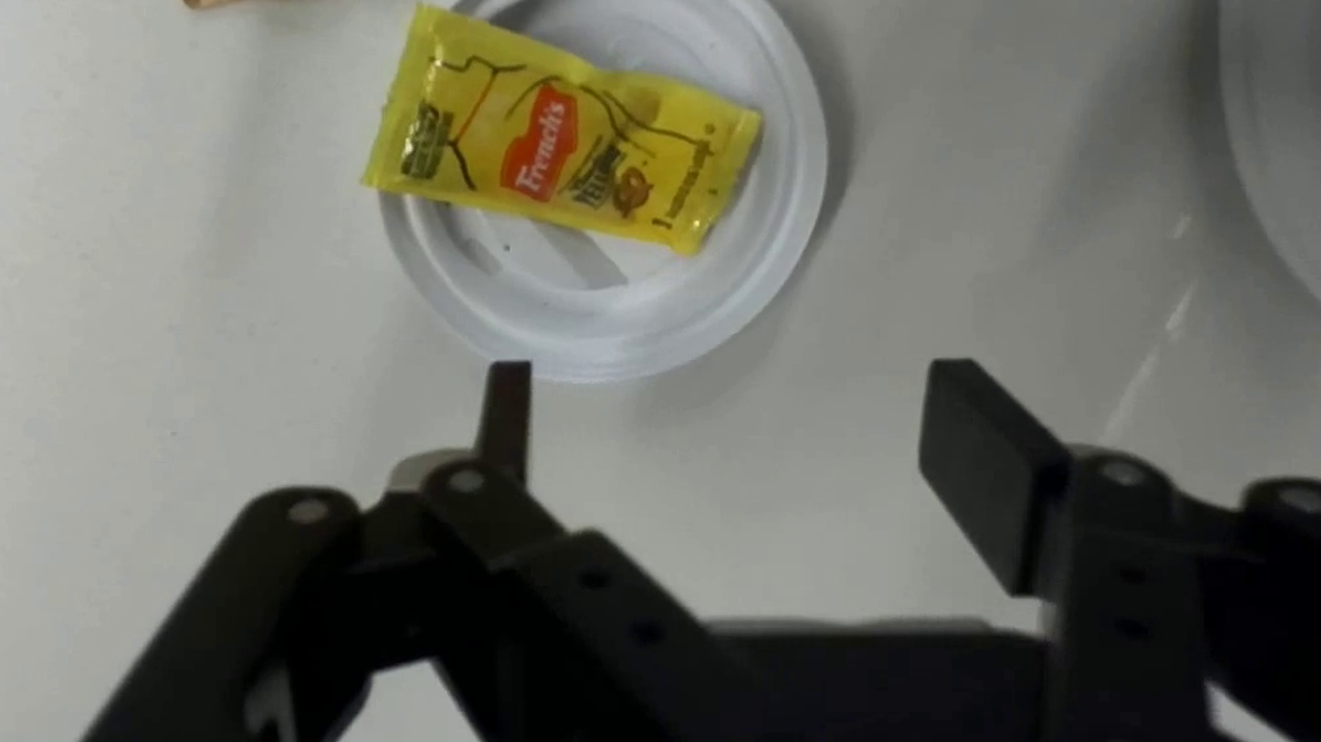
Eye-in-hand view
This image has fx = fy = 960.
Prompt: If the picture loses rows of pixels from its bottom, does the yellow sauce package outlast the white lid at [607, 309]?
1. no
2. yes
Response: 2. yes

Prompt: Which of the white lid or the yellow sauce package leaves more empty space between itself and the bottom of the image?
1. the yellow sauce package
2. the white lid
Response: 1. the yellow sauce package

